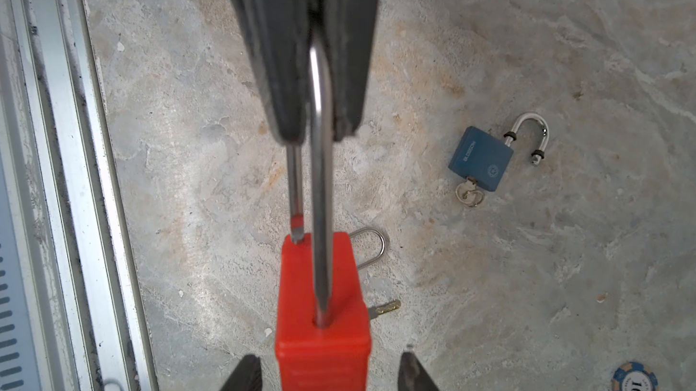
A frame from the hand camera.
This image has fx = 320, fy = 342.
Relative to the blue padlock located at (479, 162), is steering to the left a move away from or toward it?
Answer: away from
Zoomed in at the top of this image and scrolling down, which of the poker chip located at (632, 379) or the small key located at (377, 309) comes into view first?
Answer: the small key
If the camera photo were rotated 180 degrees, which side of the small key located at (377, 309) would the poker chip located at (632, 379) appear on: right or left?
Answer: left
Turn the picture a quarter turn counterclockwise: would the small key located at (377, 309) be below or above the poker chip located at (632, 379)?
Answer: below
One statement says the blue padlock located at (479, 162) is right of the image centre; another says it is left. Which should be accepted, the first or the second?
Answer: the first
